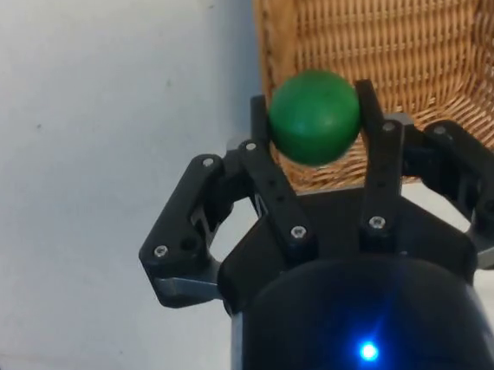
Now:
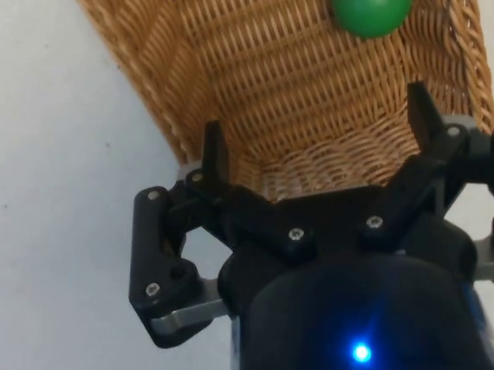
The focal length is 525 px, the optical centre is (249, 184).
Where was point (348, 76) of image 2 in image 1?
[416, 63]
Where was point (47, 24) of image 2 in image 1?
out of view
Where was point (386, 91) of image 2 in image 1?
[443, 83]
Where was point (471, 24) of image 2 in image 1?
out of view
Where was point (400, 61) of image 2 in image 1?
[463, 59]
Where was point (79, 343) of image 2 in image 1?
[58, 286]
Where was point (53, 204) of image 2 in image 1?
[91, 134]
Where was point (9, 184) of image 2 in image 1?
[54, 103]
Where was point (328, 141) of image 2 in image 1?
hidden
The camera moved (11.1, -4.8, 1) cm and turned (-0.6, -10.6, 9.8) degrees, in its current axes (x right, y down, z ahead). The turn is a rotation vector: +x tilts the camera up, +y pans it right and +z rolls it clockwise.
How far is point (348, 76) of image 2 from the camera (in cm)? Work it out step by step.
Match in image 1: (416, 63)
Lens distortion: small
With the camera's turn undone = (416, 63) rotated by (0.6, 10.6, -9.8) degrees = (505, 10)
Disparity in x = 505 - 348 = 157 px
Pixels from centre = 505 - 249 = 256 px
Depth = (focal length × move right - pixels from centre × move ahead) / disparity = (525 × 11.1 - 256 × 1) / 157 = (5827.5 - 256) / 157 = 5571.5 / 157 = 35.5 cm
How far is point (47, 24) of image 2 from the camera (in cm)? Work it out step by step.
Match in image 1: out of view, so can't triangulate
Estimated depth ≈ 34.7 cm
